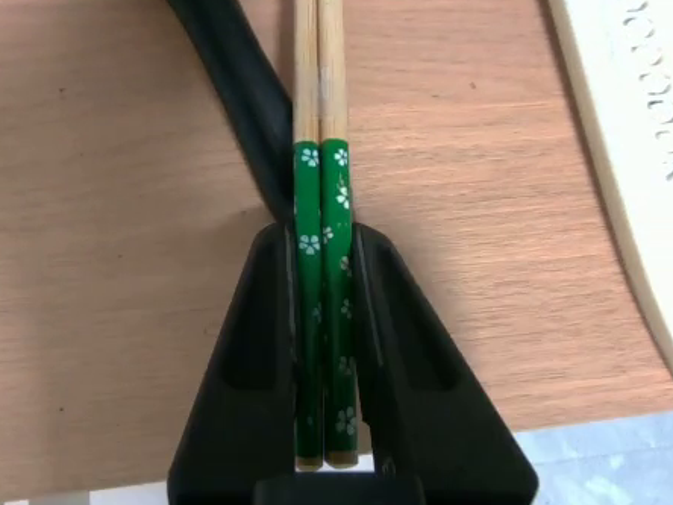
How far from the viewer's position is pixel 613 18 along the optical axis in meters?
0.16

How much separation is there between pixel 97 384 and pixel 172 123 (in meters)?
0.07

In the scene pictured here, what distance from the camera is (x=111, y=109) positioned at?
0.14 metres

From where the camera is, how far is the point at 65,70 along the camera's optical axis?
5.34 inches

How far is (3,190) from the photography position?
0.408 ft

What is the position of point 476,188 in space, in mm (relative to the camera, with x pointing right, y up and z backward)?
(40, 19, -150)

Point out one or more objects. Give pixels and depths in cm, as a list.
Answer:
- white paddle (658, 161): 15.1 cm

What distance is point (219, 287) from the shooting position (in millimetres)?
129

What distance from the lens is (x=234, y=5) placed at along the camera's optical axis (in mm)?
129

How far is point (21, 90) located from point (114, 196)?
4.2 centimetres

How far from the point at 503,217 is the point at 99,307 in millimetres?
115

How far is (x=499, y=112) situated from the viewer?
0.16m

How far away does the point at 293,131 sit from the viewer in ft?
0.42

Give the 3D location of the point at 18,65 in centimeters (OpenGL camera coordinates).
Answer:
(-9.1, 5.4, -13.3)

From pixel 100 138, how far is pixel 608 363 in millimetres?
153
